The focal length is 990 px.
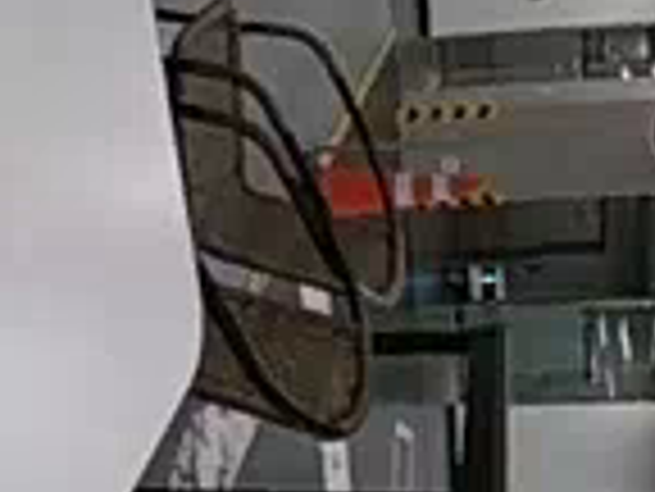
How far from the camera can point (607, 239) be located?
29.918 ft

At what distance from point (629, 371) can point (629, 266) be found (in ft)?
3.156

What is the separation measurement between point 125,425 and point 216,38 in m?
1.493

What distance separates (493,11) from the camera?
8.327 metres

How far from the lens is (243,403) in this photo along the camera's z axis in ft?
4.107

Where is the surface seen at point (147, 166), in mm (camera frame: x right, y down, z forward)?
(-86, -38, 468)

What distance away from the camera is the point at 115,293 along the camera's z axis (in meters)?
0.426

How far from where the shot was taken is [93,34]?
413mm

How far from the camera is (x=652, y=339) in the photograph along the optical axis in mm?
9081

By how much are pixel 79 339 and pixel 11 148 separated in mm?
88

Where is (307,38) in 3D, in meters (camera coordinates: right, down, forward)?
(-0.045, -0.421, 2.007)

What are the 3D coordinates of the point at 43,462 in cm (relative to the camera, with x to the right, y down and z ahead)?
(-10.4, 7.9, 35.5)

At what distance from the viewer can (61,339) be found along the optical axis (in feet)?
1.230

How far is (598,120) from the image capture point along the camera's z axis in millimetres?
5764

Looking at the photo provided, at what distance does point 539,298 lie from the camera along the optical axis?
30.600 feet
